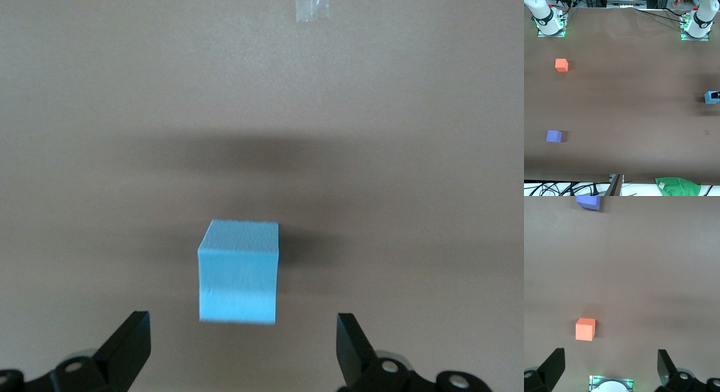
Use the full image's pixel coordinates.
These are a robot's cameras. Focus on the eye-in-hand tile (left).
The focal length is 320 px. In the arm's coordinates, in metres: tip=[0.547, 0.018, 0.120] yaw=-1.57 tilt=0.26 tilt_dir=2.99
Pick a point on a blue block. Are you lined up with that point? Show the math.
Blue block: at (239, 272)
Spot straight below the gripper: (254, 243)
Gap right in the picture ≈ -0.011 m
Gap up in the picture ≈ -0.018 m
Picture right, in the arm's axes = (cos(yaw), sin(yaw)) = (cos(-1.57), sin(-1.57)) = (0.001, -1.000)
Picture up, in the arm's axes = (-sin(yaw), cos(yaw)) = (1.000, 0.001)
Move = gap right × picture right + gap up × picture up = -0.011 × (0.001, -1.000) + (-0.018) × (1.000, 0.001) = (-0.018, 0.011) m
New position = tip + move = (0.547, 0.018) + (-0.018, 0.011) = (0.529, 0.029) m
Length of the move = √((-0.018)² + 0.011²) = 0.021 m
Lined up (within 0.02 m)? 0.021 ≥ 0.02, so no
